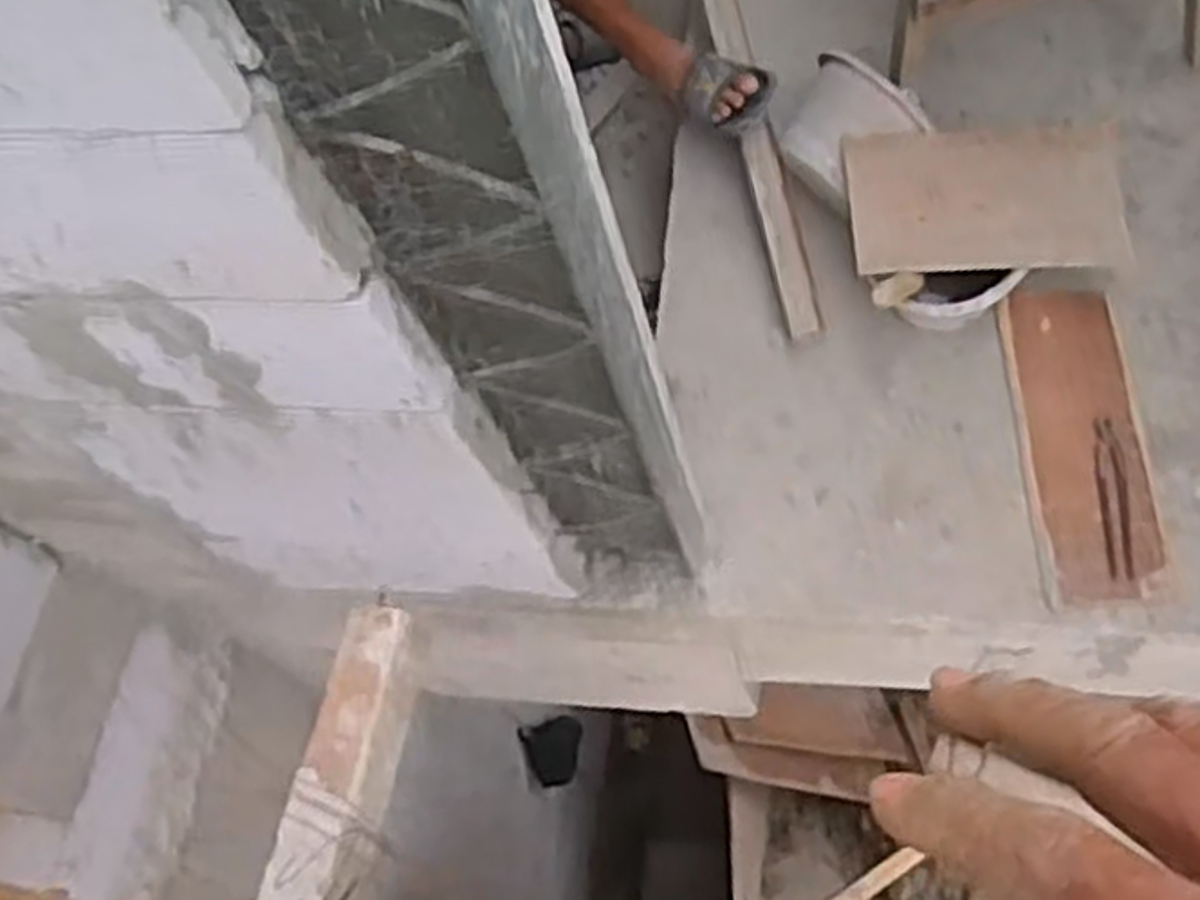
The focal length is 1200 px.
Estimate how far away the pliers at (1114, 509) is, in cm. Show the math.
Edges: (1105, 417), (1121, 580)
Real size across the line of sight ~ 21.8 cm
Size in pixels = sqrt((1121 - 1105)**2 + (580 - 417)**2) = 164 px
Depth = focal length * real size / size in pixels = 1200 * 21.8 / 164 = 159.5 cm
